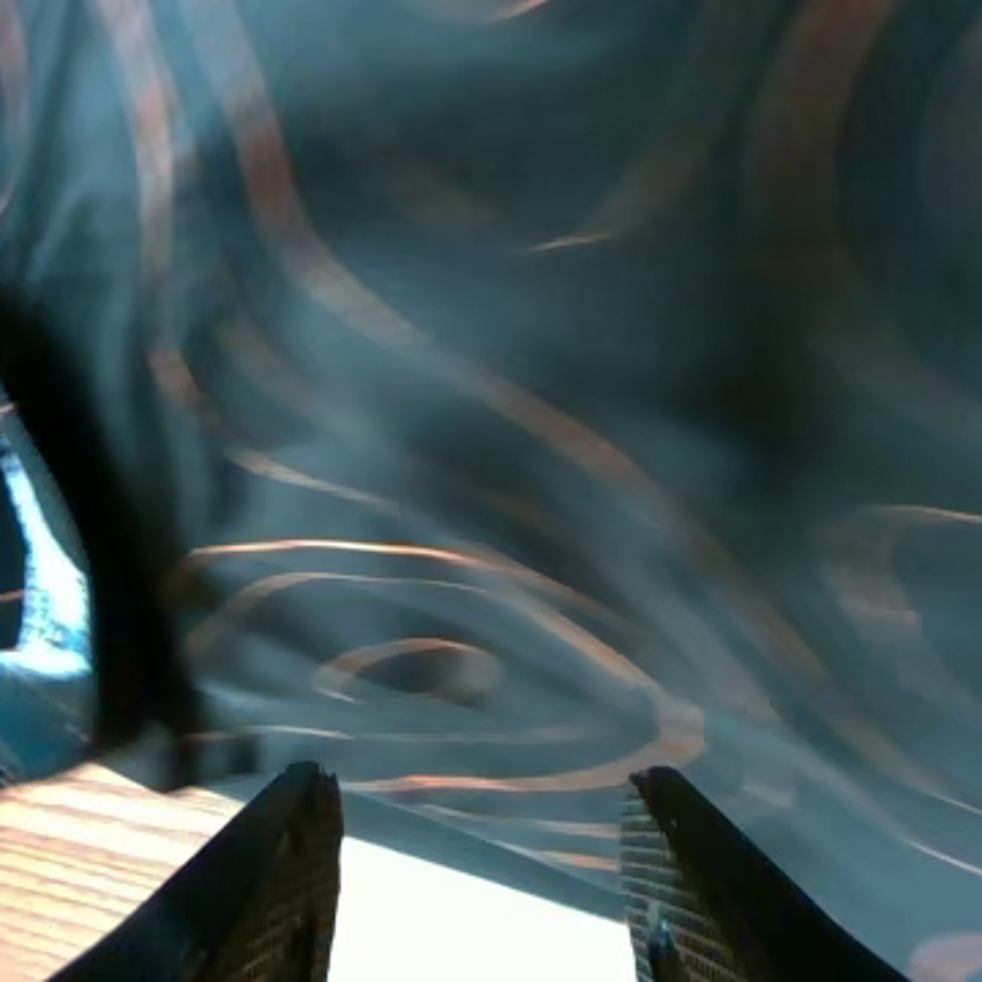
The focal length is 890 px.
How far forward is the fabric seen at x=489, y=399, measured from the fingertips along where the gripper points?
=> 40 mm
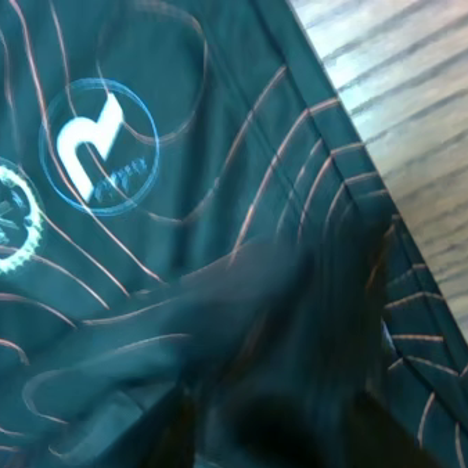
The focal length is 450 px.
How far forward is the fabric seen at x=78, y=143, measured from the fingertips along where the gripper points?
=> 88 mm
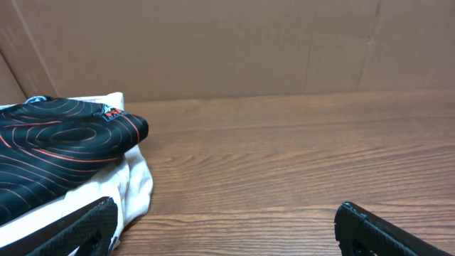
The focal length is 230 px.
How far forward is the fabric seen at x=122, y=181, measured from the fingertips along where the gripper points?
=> 158 mm
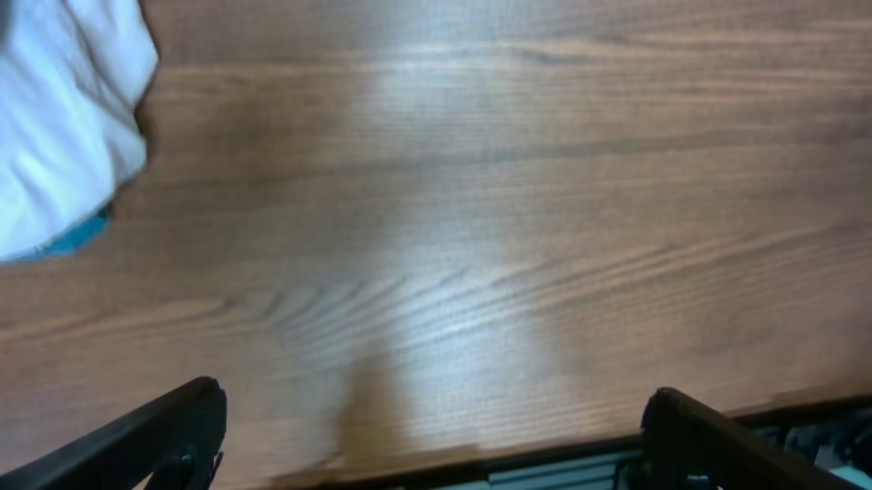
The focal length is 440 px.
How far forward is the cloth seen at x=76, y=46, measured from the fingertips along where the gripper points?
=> 178 mm
